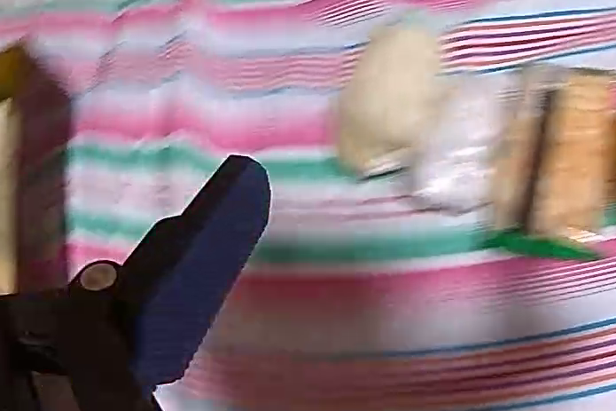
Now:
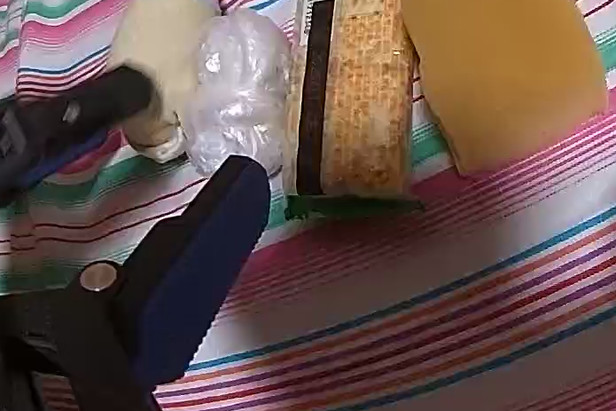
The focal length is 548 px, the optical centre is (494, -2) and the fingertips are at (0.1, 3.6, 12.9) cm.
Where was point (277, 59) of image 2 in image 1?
[505, 123]
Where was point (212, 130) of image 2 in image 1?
[440, 163]
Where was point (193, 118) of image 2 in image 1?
[423, 148]
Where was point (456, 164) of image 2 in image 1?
out of view
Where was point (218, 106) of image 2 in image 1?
[451, 147]
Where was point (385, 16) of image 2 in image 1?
[599, 115]
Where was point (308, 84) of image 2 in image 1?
[530, 149]
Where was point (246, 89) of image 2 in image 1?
[482, 139]
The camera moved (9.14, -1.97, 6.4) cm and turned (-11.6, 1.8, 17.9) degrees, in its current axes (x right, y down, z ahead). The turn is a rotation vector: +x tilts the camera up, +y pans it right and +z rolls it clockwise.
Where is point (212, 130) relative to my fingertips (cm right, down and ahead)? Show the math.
Match in image 1: (440, 163)
Lens distortion: too large to triangulate
Depth ≈ 18.2 cm
Right of the camera ≈ -10.6 cm
Down from the camera ≈ 5.0 cm
From the fingertips = (right, down, depth) - fingertips = (-10.6, 5.0, 18.2) - (0.1, 3.6, 12.9) = (-10.7, 1.4, 5.3) cm
Between the fingers? no
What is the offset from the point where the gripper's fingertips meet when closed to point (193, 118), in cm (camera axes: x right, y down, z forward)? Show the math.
Match in image 1: (423, 148)
Lens distortion: too large to triangulate
Depth ≈ 18.4 cm
Right of the camera ≈ -11.6 cm
Down from the camera ≈ 4.6 cm
From the fingertips = (right, down, depth) - fingertips = (-11.6, 4.6, 18.4) - (0.1, 3.6, 12.9) = (-11.7, 1.0, 5.5) cm
Between the fingers? no
